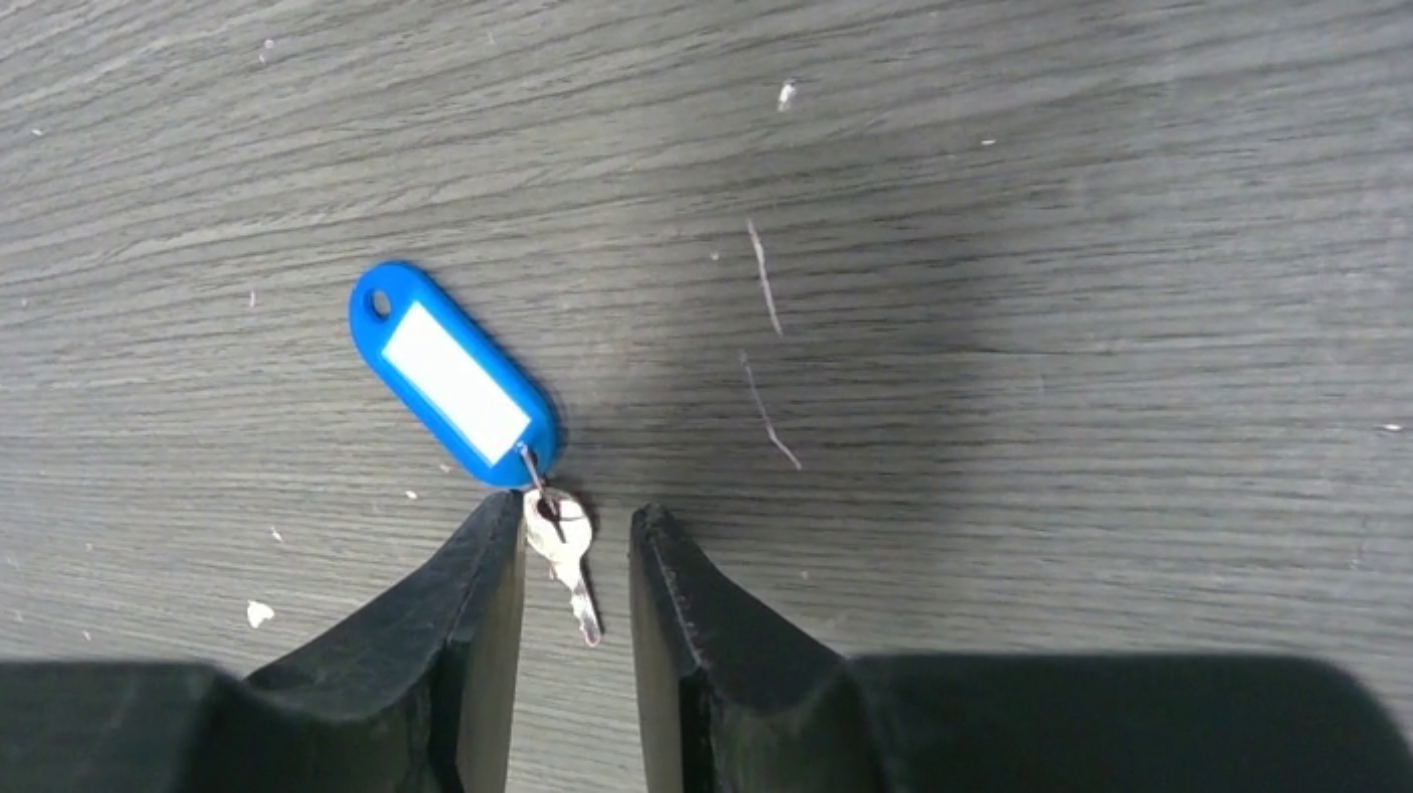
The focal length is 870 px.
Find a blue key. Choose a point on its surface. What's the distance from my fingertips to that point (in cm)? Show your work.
Where the fingertips would meet: pixel (573, 523), depth ≈ 14.9 cm
Blue key: pixel (449, 375), depth ≈ 15.2 cm
Forward = object depth - fingertip depth = 15.2 - 14.9 = 0.3 cm
Right of the fingertips ≈ -2.2 cm
Down from the fingertips ≈ -2.5 cm
Distance = sqrt(forward^2 + right^2 + down^2) = sqrt(0.3^2 + (-2.2)^2 + (-2.5)^2) = 3.3 cm
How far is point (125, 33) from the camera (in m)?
0.166
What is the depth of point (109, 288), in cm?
19.4
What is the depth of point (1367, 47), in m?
0.089
